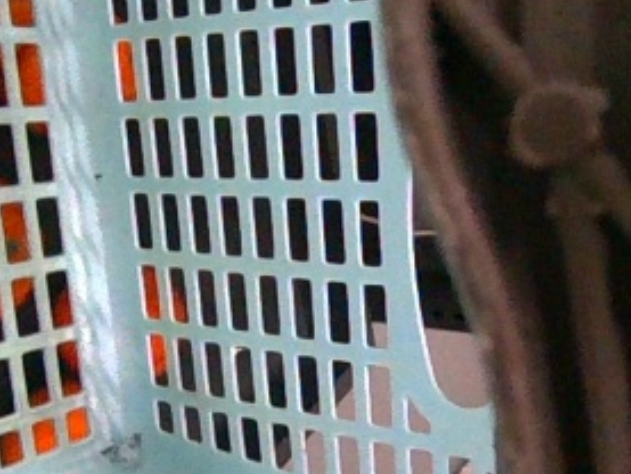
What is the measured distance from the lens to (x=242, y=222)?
32.7cm

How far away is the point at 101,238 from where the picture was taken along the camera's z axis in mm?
371

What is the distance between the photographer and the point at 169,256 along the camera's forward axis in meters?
0.351

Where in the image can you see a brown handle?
[579, 304]

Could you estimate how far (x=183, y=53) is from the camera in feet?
1.321

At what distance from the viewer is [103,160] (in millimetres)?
361

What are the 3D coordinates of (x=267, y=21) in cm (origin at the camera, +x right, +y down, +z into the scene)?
(-1.4, -6.9, 30.5)

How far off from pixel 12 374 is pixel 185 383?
63 mm

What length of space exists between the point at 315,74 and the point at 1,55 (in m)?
0.118

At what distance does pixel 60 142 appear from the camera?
360mm

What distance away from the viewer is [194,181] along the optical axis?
336 millimetres

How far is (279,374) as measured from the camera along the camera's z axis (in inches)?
13.02

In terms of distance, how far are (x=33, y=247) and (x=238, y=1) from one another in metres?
0.122

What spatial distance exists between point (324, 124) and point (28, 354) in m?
0.148

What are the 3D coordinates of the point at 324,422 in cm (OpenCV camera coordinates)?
(0.4, 6.6, 32.0)
